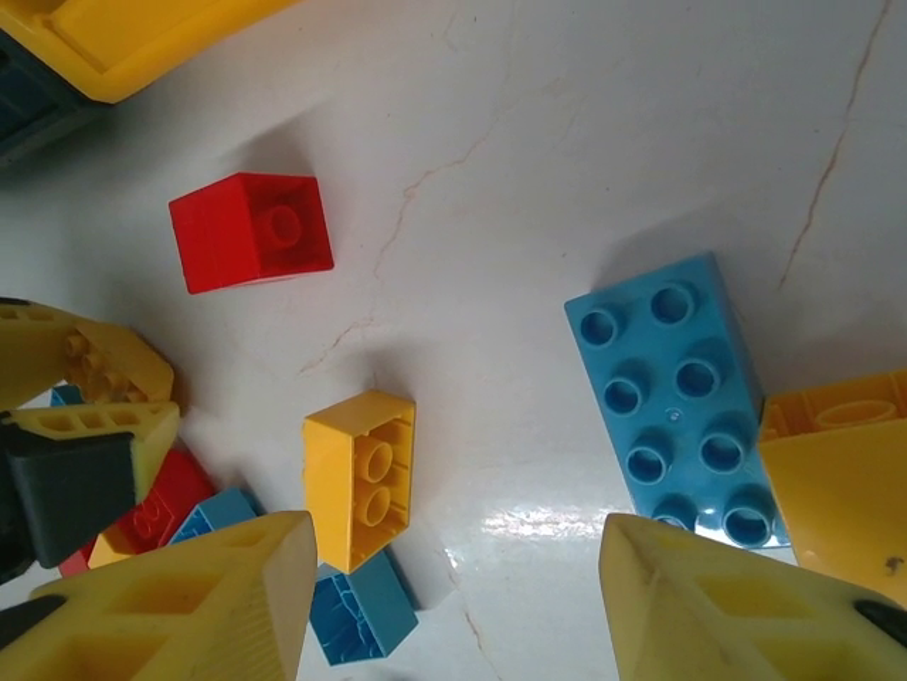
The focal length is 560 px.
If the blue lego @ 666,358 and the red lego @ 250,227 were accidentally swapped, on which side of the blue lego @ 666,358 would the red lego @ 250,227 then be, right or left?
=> right
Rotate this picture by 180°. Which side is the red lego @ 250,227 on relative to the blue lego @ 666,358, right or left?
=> right
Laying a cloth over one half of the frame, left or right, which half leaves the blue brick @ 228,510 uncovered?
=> right
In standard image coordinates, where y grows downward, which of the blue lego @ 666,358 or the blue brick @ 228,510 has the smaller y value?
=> the blue lego
